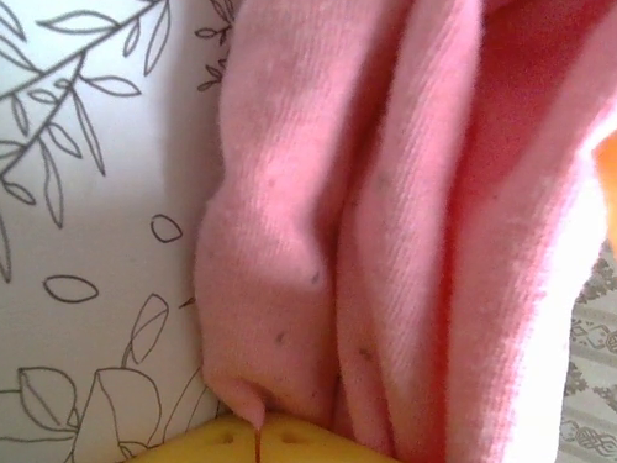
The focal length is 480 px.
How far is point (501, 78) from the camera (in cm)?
6.5
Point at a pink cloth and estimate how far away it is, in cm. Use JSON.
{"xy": [342, 210], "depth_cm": 7.4}
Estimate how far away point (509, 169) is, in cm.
6.1
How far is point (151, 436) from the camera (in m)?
0.075
